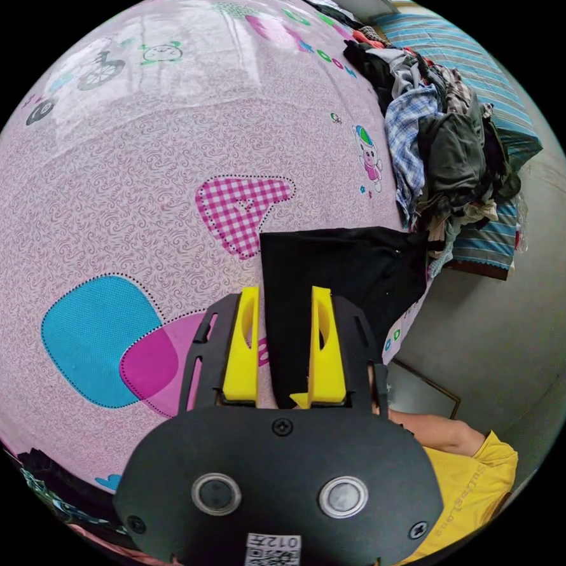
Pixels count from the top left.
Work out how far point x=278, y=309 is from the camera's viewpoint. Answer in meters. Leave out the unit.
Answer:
0.246
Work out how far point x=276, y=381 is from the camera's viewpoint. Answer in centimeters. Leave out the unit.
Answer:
27.6
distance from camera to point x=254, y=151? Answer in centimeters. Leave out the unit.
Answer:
18.8
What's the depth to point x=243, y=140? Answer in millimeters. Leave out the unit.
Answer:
177
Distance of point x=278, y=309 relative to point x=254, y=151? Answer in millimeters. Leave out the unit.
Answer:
210
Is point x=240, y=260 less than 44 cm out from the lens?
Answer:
yes
